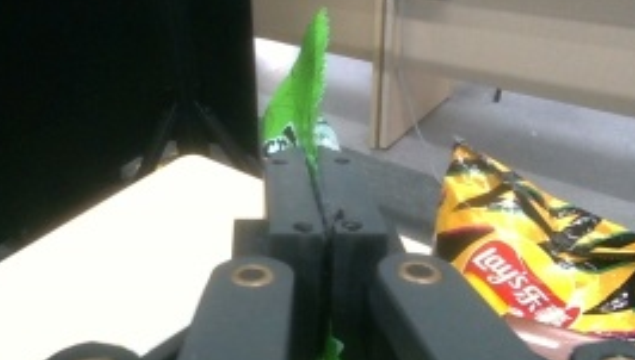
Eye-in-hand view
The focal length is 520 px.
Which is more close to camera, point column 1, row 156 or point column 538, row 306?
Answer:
Point column 538, row 306.
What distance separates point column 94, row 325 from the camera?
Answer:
About 17.8 in.
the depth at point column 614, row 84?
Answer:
About 54.1 in.
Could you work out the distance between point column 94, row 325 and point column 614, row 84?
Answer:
About 53.9 in.
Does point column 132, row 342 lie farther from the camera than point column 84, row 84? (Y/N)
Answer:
N.
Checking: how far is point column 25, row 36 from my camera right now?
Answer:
About 45.8 in.
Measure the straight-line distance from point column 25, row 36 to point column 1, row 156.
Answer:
About 11.8 in.
